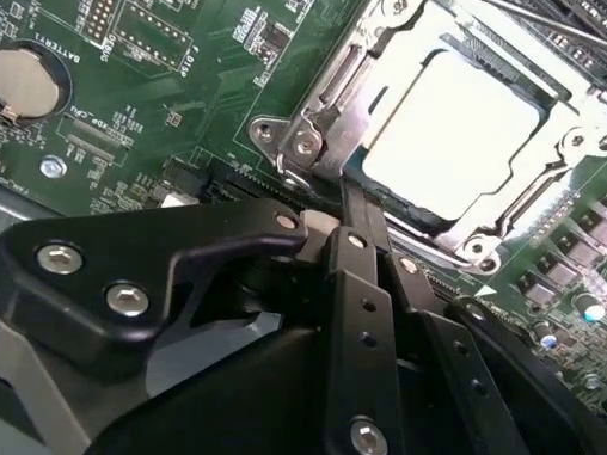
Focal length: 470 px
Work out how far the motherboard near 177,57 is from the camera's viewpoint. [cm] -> 14.0 centimeters
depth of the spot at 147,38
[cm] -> 13.7 centimeters
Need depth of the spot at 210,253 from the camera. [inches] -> 3.6 inches
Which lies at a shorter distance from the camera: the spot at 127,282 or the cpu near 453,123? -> The spot at 127,282
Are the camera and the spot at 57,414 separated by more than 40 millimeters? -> Yep
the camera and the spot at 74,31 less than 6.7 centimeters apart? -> Nope
